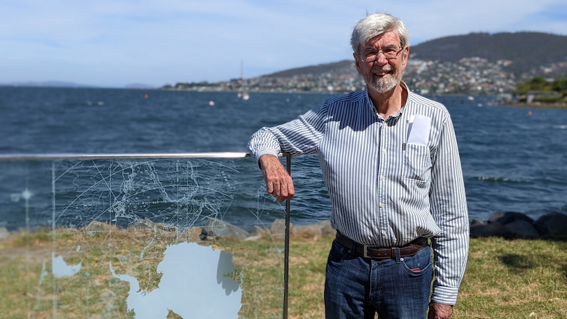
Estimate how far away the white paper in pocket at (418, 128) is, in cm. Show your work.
Opposite edges: (421, 114), (417, 145)
Real size ≈ 13.6 cm
Apparent size = √((421 − 417)² + (145 − 114)²) = 31 px
Focal length ≈ 510 px
Depth = focal length × real size ÷ apparent size = 510 × 13.6 ÷ 31 = 223.7 cm
